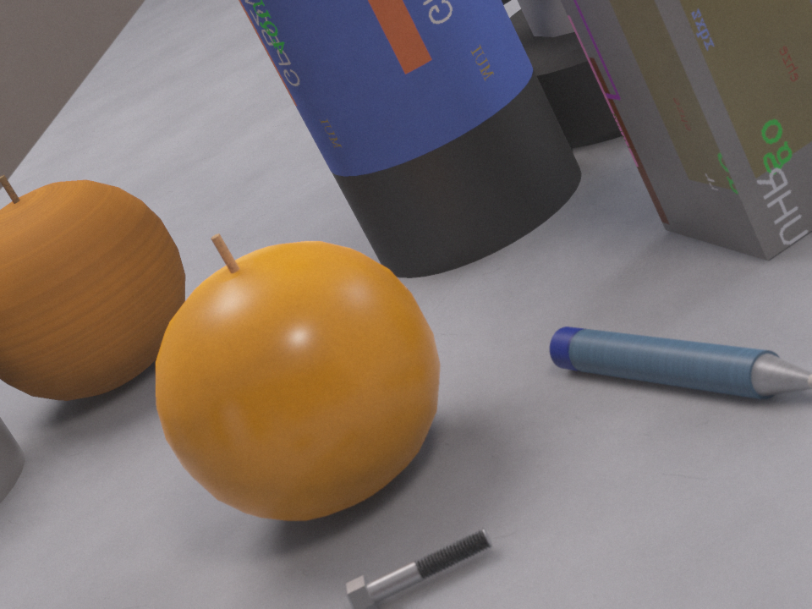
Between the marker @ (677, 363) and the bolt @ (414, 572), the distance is 7.9 centimetres.
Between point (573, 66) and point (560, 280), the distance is 10.2 centimetres.
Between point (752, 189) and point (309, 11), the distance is 15.2 centimetres.
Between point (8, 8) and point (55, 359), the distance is 368.3 centimetres.
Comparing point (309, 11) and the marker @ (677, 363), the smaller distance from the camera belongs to the marker @ (677, 363).
